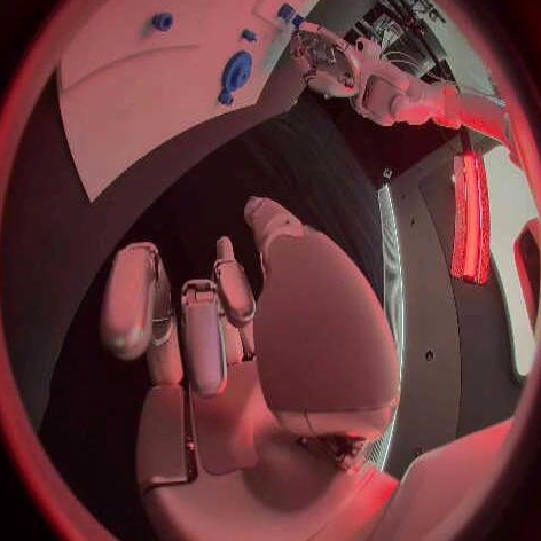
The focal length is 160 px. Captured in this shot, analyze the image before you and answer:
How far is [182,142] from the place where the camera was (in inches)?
8.11

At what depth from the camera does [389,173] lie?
2.23 m

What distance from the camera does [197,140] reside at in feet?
0.79

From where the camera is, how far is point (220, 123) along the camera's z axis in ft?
0.87

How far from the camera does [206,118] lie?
0.690 ft

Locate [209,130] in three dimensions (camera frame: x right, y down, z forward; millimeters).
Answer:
(-123, -228, 248)

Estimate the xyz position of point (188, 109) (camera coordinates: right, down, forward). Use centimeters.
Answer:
(-11.7, -18.7, 15.8)

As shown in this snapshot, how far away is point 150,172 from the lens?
0.594ft

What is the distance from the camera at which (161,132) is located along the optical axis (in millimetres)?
144

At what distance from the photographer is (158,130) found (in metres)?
0.14

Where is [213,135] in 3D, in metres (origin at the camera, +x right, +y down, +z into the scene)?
(-0.126, -0.243, 0.283)

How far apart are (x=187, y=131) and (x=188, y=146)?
0.113 ft

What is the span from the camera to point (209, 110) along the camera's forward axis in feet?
0.65
